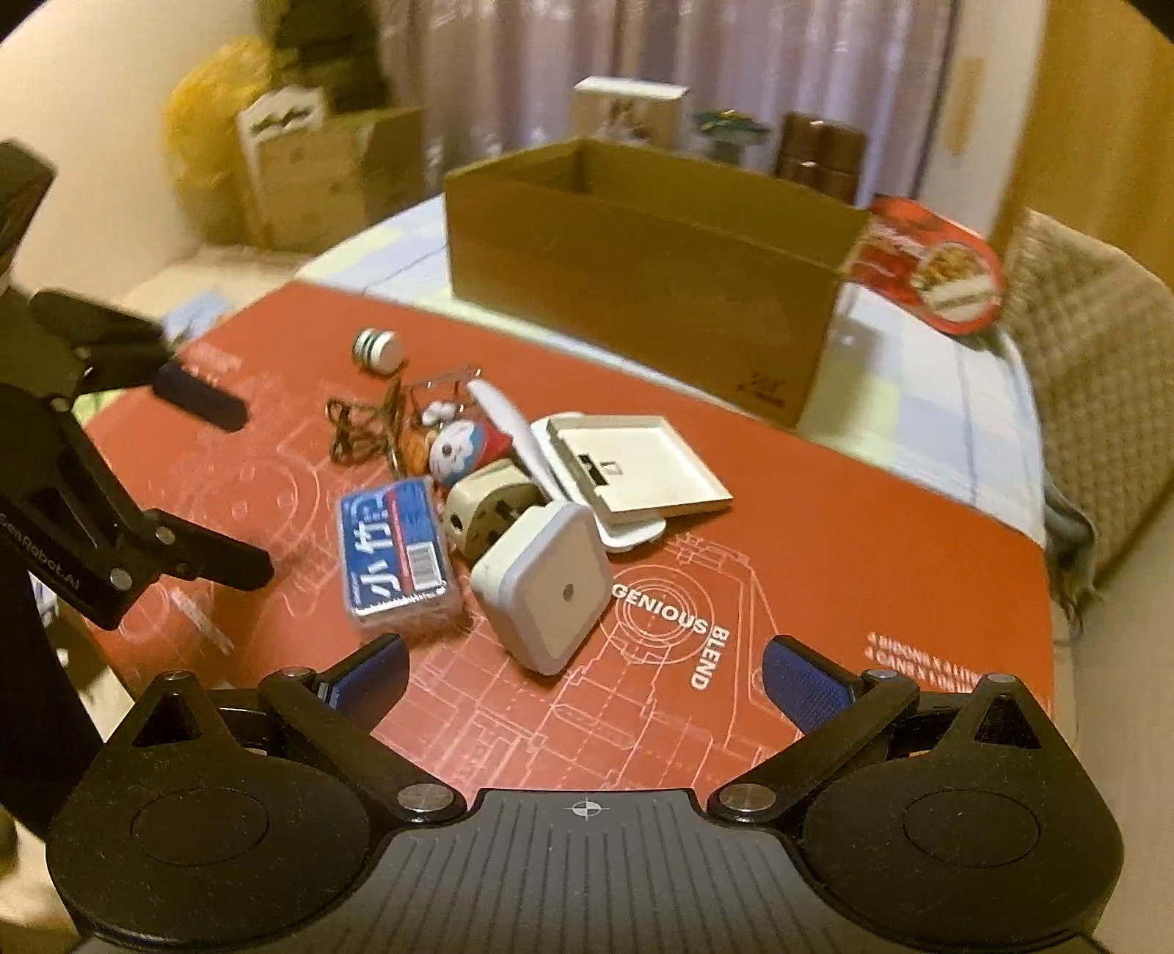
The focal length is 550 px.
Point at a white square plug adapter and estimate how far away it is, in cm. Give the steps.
Position in the image: (547, 588)
Edges: (498, 639), (598, 531)
Span in the image = sqrt((598 - 498)^2 + (639 - 531)^2) = 147 px
Real span ≈ 6.7 cm
Distance = focal length * real span / span in the image = 550 * 6.7 / 147 = 25.1 cm
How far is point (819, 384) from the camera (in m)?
0.428
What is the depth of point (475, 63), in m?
1.329
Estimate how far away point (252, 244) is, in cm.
126.1
